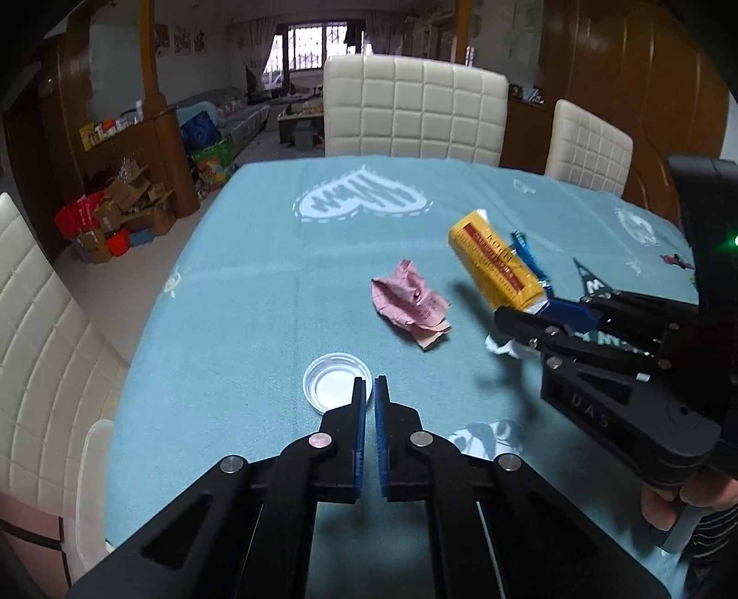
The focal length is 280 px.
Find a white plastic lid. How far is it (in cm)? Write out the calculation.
Position in the image: (329, 377)
Endpoints: (303, 389), (369, 371)
Size in the image = √((369 - 303)² + (389 - 371)²) = 68 px
Physical size ≈ 4.1 cm
Depth = focal length · physical size / size in the image = 280 · 4.1 / 68 = 16.9 cm
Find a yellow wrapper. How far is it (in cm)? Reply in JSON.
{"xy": [501, 275], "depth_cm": 15.7}
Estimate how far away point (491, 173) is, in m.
0.418
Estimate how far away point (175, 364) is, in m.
0.170
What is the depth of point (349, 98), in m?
0.428
